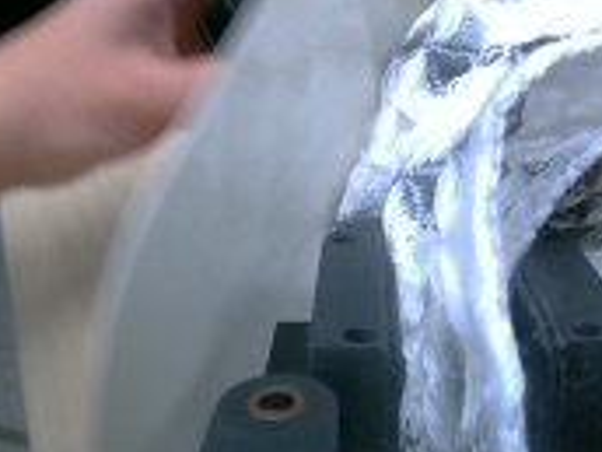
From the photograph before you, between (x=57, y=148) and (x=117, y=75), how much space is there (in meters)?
0.03

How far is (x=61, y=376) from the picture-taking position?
0.31m

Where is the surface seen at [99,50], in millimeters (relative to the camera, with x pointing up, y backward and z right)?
(57, -254, -64)

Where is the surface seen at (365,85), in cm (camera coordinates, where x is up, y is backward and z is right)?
(2.8, -15.2, 1.3)

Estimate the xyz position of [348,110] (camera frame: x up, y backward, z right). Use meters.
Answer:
(0.023, -0.150, 0.010)

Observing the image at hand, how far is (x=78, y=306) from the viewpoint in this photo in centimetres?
33.1

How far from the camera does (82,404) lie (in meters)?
0.30

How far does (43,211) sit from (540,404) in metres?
0.34

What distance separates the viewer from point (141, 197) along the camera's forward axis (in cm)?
36.3

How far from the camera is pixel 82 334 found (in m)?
0.32

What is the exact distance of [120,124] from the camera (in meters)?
0.26

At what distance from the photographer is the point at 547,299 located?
3.22 inches

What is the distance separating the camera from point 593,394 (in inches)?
2.87

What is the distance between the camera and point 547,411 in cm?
7.6
